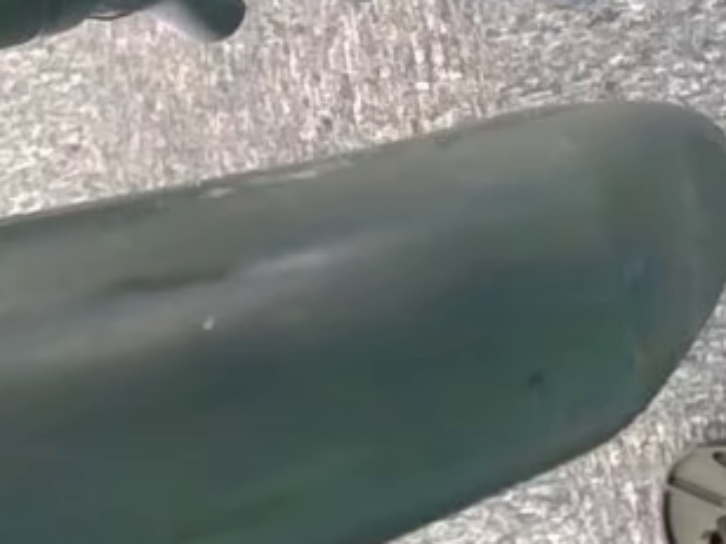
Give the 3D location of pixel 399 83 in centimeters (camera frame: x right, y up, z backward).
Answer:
(2.4, 12.4, -65.8)

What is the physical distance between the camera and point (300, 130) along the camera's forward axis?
71.7cm

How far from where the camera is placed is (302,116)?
0.714 metres

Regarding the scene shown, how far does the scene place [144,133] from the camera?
82.6 centimetres

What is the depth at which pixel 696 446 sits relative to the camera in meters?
0.546

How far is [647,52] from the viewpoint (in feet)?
1.810

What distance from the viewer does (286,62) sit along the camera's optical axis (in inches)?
28.41

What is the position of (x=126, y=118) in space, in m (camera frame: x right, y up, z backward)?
(-0.196, 0.128, -0.840)

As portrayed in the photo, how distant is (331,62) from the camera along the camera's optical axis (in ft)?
2.276

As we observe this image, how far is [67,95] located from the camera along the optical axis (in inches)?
35.12

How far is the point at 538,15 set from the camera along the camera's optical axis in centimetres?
59.2
